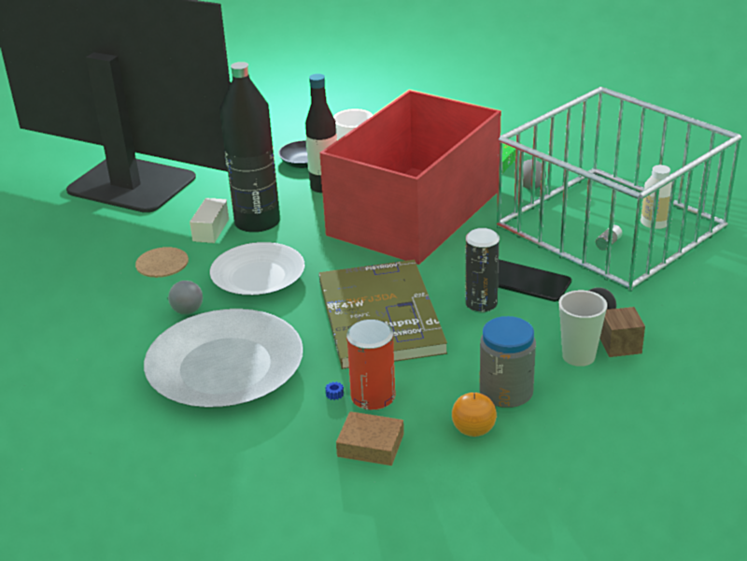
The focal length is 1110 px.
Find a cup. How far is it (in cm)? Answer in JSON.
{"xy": [581, 325], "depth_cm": 163.1}
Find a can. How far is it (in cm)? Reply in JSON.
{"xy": [371, 365], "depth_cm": 156.6}
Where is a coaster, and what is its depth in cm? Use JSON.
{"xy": [162, 262], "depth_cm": 196.9}
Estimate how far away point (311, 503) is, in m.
1.467
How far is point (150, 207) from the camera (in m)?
2.123
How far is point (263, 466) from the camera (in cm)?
153.0
